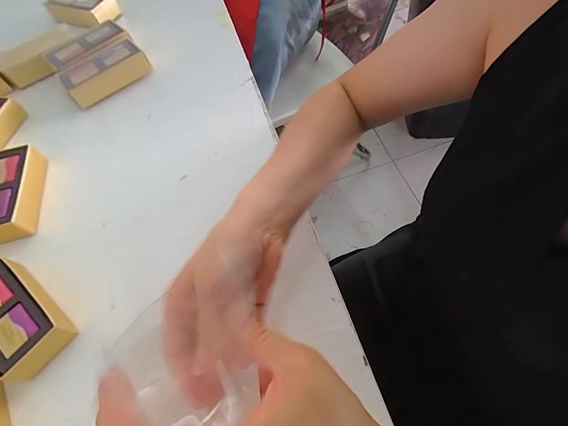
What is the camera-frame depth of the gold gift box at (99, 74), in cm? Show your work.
Edge pixels: (68, 94), (142, 52)
Real size across the line of sight ≈ 12.6 cm
Size in pixels = √((142 − 68)² + (94 − 52)²) = 85 px
Focal length ≈ 320 px
Depth = focal length × real size ÷ size in pixels = 320 × 12.6 ÷ 85 = 47.4 cm
